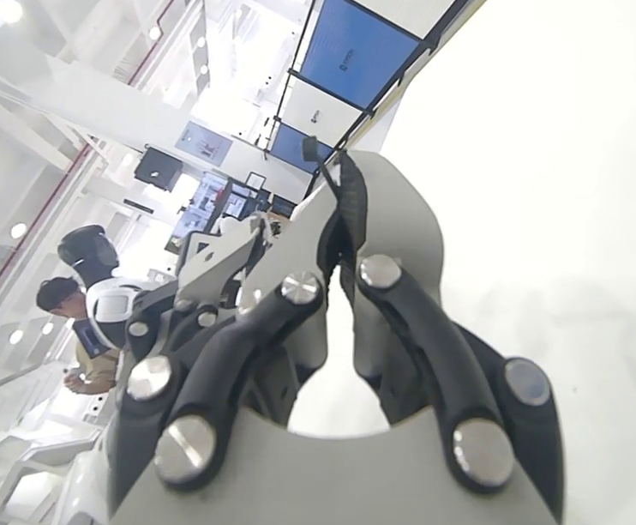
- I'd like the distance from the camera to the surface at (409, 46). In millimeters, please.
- Its depth is about 2807 millimeters.
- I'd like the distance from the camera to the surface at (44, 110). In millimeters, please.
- Its depth is about 4959 millimeters.
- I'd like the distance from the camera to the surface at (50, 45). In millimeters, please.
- Its depth is about 5394 millimeters.
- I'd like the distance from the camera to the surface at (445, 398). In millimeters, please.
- Its depth is about 76 millimeters.
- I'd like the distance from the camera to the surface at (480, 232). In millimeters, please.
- Its depth is about 277 millimeters.
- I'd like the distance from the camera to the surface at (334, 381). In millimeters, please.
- Its depth is about 438 millimeters.
